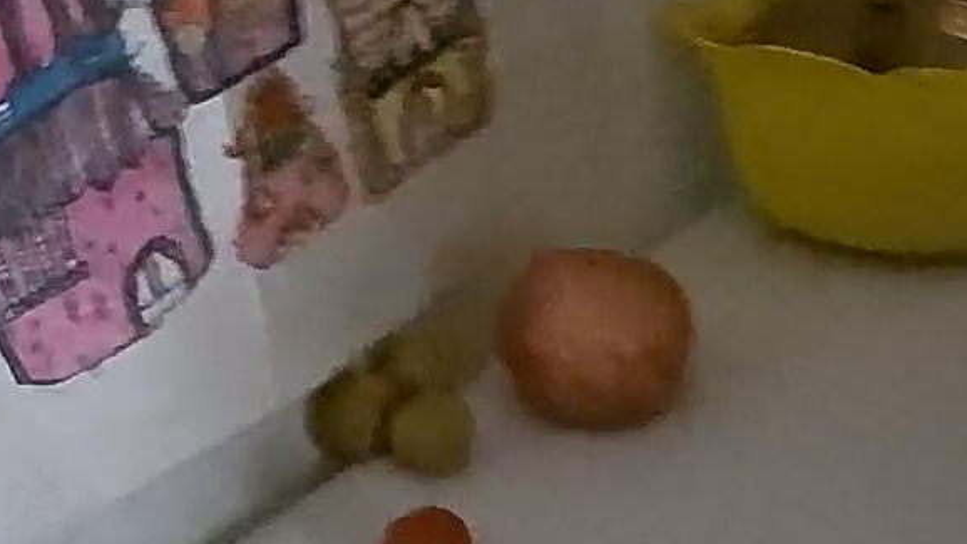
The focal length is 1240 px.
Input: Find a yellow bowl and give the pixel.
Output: [914, 138]
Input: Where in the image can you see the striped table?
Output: not in the image
